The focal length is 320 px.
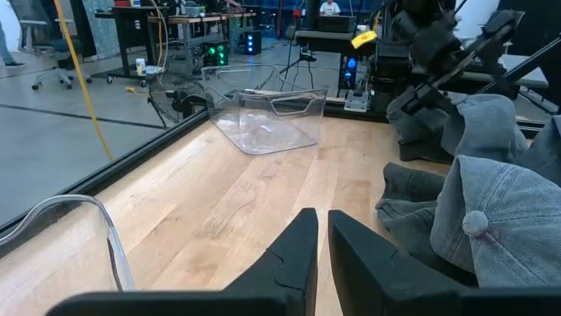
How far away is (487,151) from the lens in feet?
1.08

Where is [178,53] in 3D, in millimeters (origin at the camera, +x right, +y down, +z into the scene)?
(-1528, -1568, 4912)

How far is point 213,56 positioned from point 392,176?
529.1 cm

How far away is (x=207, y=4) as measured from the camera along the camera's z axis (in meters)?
4.64

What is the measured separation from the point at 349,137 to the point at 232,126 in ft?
0.78

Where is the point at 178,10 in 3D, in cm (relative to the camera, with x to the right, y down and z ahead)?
(-139.8, -202.7, 449.3)

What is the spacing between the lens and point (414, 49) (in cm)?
47.3

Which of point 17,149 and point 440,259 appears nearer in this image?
point 440,259

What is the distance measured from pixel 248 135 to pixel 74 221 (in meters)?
0.28

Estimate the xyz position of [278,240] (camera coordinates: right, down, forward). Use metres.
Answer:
(0.000, 0.021, 0.081)

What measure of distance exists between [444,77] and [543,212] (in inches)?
13.13

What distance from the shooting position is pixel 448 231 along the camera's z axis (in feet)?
0.86

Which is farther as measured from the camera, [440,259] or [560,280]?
[440,259]

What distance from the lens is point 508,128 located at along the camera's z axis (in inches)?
12.95

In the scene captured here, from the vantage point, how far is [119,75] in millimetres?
4682

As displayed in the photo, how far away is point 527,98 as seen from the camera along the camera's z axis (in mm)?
769

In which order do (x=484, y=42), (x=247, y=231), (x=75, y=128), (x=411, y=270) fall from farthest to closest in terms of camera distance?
(x=75, y=128), (x=484, y=42), (x=247, y=231), (x=411, y=270)

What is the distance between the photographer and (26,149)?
104.14 inches

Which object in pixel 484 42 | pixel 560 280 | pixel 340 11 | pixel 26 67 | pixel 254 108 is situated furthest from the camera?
pixel 26 67

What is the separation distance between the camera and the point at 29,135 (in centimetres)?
290.5

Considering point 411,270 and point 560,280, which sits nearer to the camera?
point 411,270

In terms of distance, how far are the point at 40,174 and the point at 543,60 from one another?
2757mm

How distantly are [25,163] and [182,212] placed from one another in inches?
106.00
